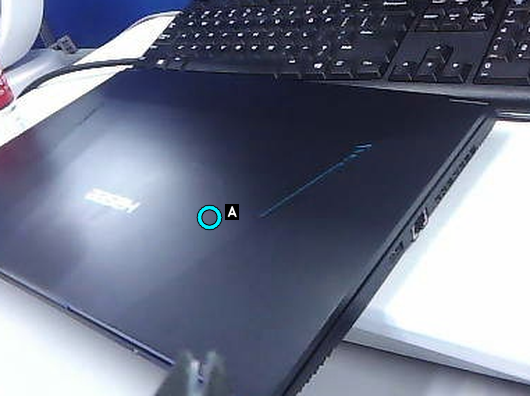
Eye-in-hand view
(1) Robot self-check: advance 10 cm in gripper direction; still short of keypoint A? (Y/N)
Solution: Y
